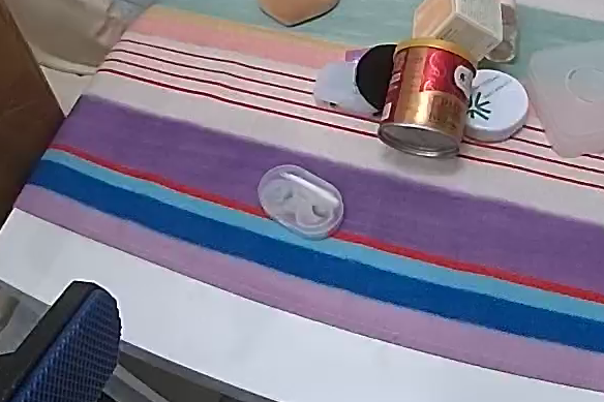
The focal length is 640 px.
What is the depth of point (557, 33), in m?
0.505
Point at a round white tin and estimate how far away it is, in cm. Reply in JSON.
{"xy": [497, 104], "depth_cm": 44.0}
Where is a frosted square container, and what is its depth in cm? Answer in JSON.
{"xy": [591, 99], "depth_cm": 42.3}
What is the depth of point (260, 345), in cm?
35.1
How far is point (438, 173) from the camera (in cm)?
42.3
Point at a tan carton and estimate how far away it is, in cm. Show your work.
Pixel: (461, 8)
Edges: (424, 0), (503, 31)
Size in the image = √((503 − 424)² + (31 − 0)²) = 85 px
Actual size ≈ 6.3 cm
Distance from the camera = focal length × actual size ÷ size in the image = 640 × 6.3 ÷ 85 = 47.4 cm
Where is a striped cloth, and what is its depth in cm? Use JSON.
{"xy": [482, 223], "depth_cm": 39.8}
